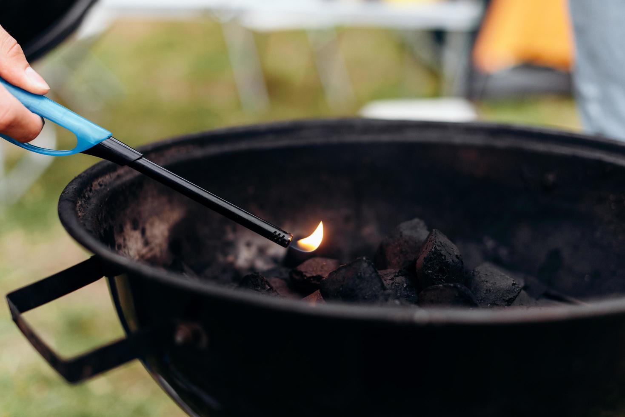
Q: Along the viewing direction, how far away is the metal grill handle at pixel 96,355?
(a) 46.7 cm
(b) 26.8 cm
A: a
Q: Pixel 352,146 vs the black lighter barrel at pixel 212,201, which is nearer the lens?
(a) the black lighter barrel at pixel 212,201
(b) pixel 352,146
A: a
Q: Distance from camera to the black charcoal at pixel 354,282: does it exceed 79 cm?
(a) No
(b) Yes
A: a
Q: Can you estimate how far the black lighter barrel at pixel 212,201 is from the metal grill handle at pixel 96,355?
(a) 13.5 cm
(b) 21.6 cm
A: a
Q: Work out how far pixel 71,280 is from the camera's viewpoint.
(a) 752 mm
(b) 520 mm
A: b
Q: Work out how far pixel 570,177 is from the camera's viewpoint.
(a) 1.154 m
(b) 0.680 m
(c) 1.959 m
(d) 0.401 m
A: b
